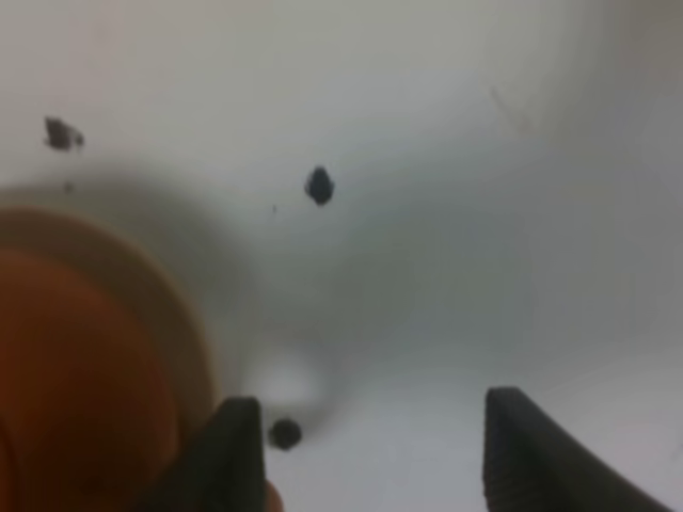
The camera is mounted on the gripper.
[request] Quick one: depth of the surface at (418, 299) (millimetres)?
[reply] 175 mm
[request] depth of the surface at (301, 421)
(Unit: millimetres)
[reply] 175 mm
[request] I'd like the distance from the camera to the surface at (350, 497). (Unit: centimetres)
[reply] 17.5 cm
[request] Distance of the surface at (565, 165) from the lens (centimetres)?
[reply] 17.6 cm
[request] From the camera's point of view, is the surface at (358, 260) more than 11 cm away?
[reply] yes
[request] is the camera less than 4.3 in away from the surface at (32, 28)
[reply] no
